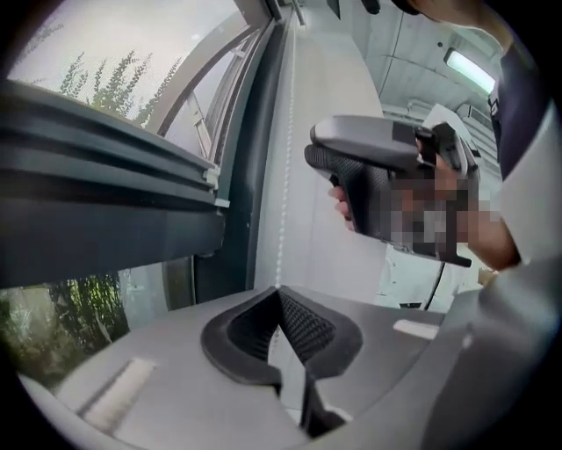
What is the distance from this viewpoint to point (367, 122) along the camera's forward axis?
0.221 ft

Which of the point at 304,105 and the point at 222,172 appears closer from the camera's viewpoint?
the point at 222,172

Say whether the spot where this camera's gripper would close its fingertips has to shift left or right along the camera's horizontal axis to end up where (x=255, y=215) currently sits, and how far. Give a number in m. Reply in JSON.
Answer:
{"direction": "left", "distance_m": 0.049}

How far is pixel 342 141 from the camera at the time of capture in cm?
7.7

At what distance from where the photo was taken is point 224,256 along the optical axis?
9.01 inches

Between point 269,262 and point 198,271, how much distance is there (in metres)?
0.16

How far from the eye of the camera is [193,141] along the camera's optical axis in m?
0.23

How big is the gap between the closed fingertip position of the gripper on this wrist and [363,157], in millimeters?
119

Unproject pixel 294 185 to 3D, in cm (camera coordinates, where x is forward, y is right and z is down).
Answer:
(23.2, 2.9, -6.8)

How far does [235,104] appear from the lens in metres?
0.18

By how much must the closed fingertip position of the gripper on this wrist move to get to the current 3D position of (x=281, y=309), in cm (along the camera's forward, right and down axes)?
(-1.3, -0.6, 1.8)

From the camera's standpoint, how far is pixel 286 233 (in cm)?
23.6

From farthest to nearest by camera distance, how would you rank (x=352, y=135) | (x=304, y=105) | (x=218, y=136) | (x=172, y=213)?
(x=304, y=105)
(x=218, y=136)
(x=172, y=213)
(x=352, y=135)

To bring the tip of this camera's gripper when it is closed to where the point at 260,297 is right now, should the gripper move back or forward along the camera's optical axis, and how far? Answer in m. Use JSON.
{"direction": "back", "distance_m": 0.021}

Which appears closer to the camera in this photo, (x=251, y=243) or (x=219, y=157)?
(x=219, y=157)

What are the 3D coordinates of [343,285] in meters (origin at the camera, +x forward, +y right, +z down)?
(0.206, 0.114, 0.109)

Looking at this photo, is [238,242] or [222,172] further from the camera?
[238,242]

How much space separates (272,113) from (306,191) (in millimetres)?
193

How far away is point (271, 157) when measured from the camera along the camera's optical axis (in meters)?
0.24

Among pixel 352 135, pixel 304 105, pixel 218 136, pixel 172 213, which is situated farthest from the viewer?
pixel 304 105

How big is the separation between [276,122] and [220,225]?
239mm

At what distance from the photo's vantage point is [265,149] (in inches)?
9.29

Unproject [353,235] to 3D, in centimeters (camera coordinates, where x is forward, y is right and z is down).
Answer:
(20.3, 12.4, 2.0)

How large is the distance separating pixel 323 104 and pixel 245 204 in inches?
10.35

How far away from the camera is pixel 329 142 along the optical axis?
0.08 meters

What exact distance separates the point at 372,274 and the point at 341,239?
8.5 centimetres

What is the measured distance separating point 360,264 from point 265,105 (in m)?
0.35
